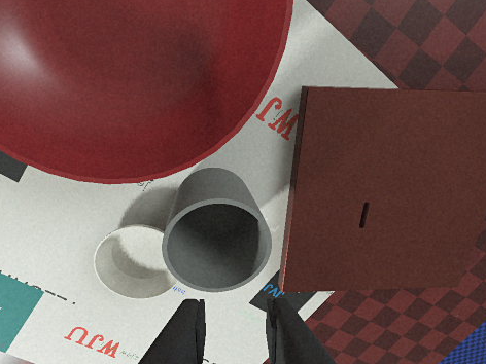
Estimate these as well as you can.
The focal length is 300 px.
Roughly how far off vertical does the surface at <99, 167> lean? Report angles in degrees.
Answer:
Around 26°.
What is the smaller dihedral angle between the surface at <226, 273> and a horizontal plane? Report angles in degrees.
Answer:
Around 88°.
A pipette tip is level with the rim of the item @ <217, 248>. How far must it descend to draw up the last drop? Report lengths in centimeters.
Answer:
Around 5.5cm.
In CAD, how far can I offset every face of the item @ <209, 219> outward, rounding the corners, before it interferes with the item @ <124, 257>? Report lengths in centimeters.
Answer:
Around 0.7cm.
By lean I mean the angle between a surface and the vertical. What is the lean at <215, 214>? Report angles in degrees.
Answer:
Around 90°.
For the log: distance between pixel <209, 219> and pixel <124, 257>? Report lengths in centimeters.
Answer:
Around 7.3cm.
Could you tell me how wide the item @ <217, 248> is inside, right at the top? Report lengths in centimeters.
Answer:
Around 5.6cm.
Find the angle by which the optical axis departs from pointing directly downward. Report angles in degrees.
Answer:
Around 23°.
